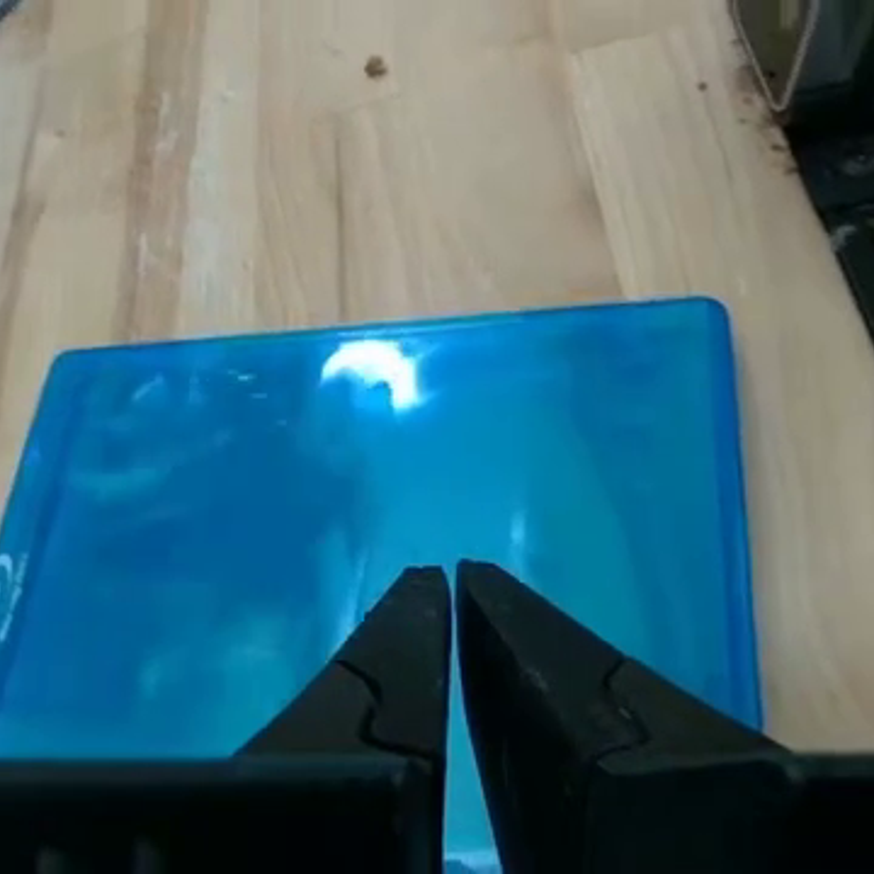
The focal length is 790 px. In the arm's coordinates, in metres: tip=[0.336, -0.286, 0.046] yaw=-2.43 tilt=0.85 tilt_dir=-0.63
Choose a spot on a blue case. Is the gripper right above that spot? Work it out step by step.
Blue case: pixel (258, 469)
Going straight down, the gripper lands at: (489, 661)
Gap right in the image: about -0.050 m
Gap up in the image: about 0.045 m
Image right, in the arm's axes = (cos(yaw), sin(yaw)) = (cos(-2.43), sin(-2.43)) = (-0.757, -0.653)
Image up, in the arm's axes = (-sin(yaw), cos(yaw)) = (0.653, -0.757)
Move = gap right * image right + gap up * image up = -0.050 * (-0.757, -0.653) + 0.045 * (0.653, -0.757) = (0.067, -0.001) m
Target = tip + move = (0.336, -0.286) + (0.067, -0.001) = (0.403, -0.287) m
Distance to move = sqrt(0.067^2 + (-0.001)^2) = 0.067 m
Lined up (within 0.02 m)? 0.067 >= 0.02, so no
